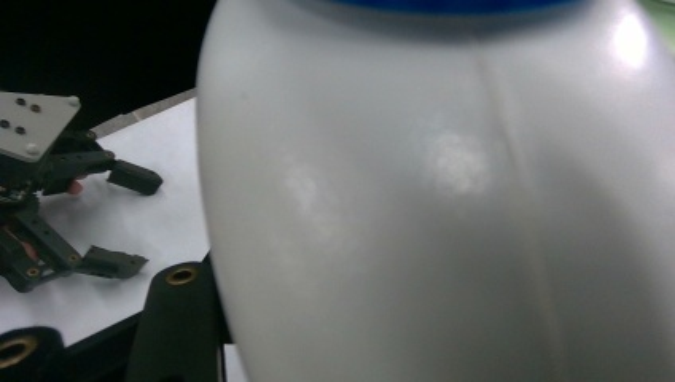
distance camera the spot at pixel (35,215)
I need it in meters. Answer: About 0.232m
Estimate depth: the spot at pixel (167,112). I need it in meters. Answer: About 0.399m
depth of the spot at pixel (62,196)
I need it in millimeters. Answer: About 320mm
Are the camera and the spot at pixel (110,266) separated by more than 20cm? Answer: Yes
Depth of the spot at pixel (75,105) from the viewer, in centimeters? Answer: About 23.1cm
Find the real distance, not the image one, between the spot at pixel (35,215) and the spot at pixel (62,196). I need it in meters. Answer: About 0.103m
